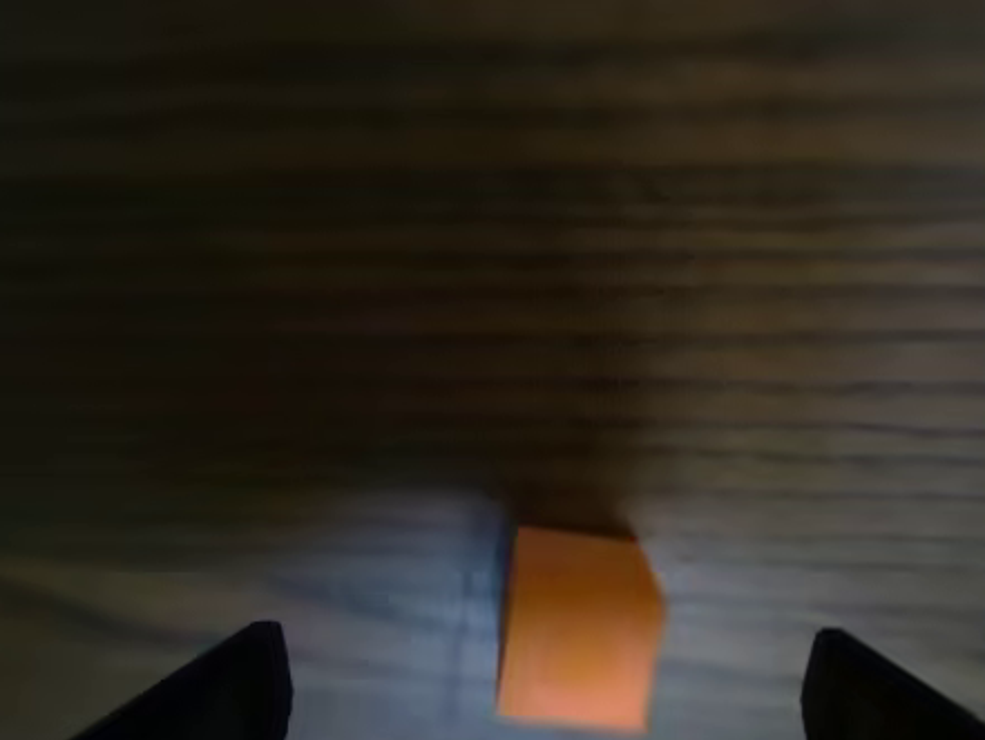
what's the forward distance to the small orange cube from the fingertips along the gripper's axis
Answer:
About 2.7 cm
